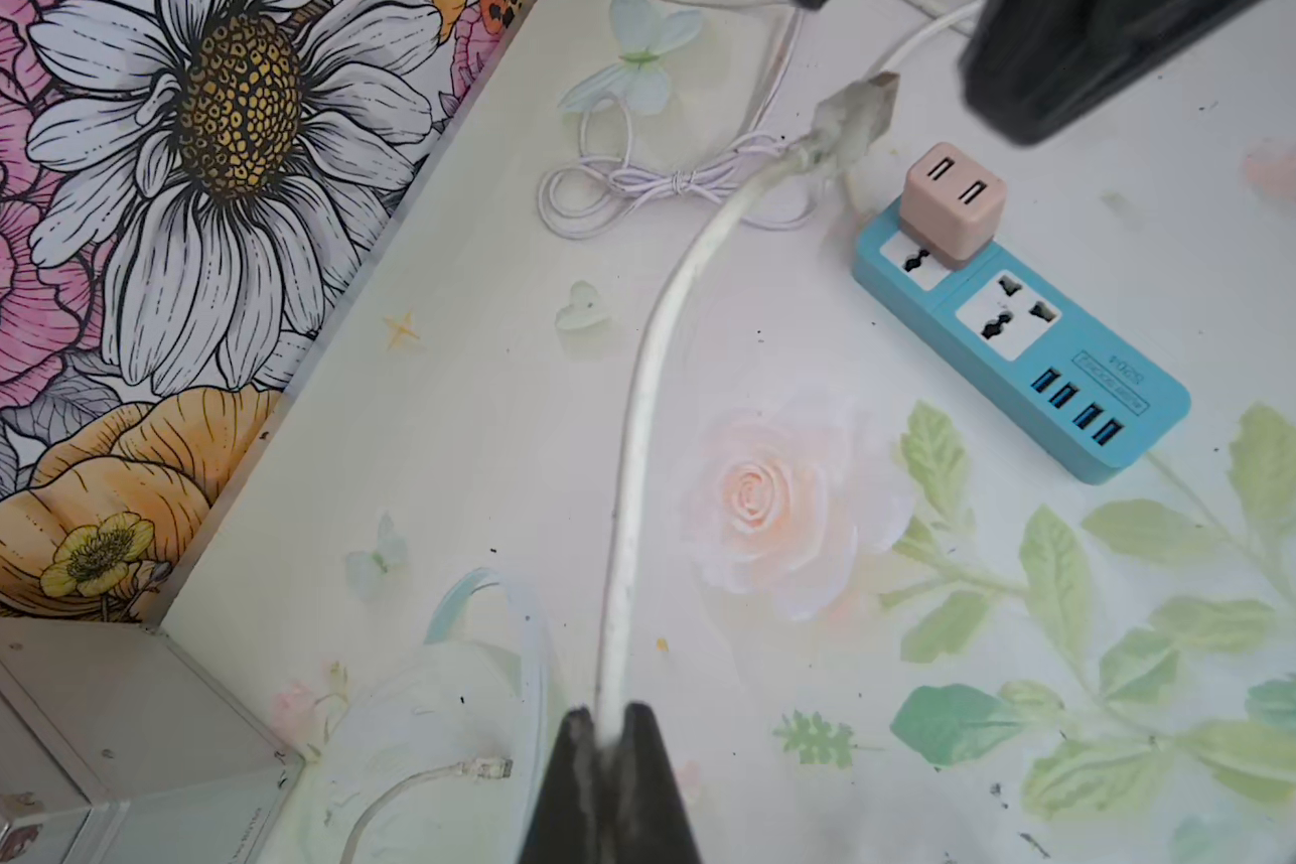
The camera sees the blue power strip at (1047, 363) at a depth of 31.9cm.
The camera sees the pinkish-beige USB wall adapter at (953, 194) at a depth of 31.4cm.
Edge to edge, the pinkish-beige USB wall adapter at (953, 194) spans 4.7cm.
